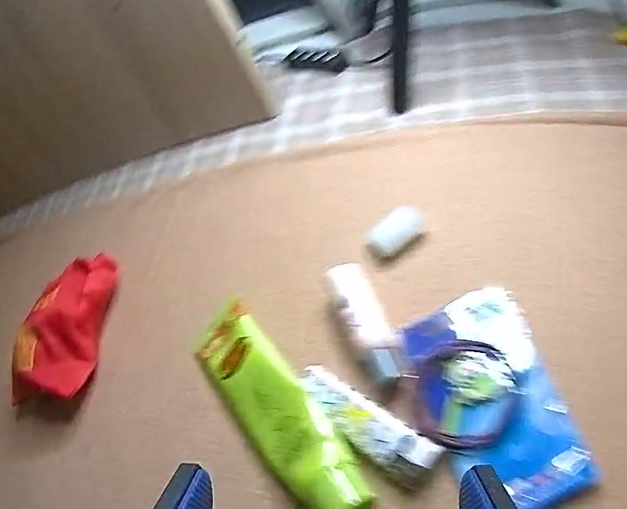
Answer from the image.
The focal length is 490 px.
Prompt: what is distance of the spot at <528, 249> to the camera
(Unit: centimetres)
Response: 24.5 centimetres

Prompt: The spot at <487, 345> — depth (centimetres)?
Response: 21.6 centimetres

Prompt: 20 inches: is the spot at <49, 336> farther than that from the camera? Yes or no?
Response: No

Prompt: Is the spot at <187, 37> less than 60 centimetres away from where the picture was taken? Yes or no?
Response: Yes

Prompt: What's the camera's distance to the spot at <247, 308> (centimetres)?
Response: 30.6 centimetres

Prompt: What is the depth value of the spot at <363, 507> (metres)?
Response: 0.190 metres

